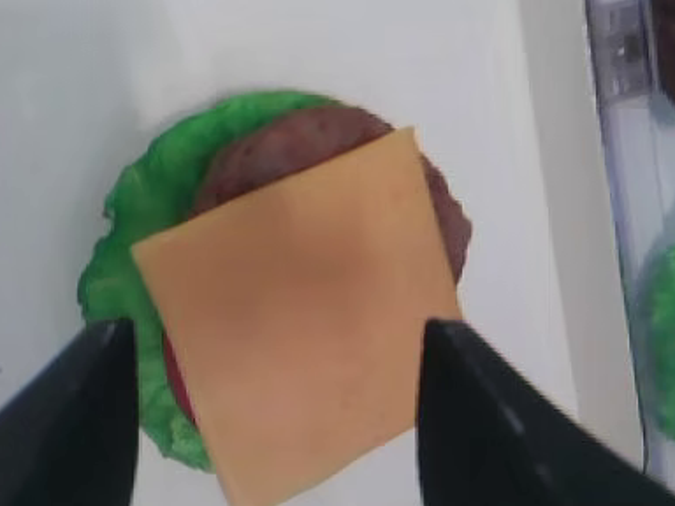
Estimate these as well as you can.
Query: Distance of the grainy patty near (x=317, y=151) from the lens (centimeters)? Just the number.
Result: 24.4
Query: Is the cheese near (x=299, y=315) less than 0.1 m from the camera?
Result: no
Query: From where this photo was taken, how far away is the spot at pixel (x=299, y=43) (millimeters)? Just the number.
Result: 282
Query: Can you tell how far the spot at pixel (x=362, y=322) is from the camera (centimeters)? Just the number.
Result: 23.9
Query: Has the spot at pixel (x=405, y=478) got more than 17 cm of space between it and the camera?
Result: yes
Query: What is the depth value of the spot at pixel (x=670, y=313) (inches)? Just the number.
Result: 14.5
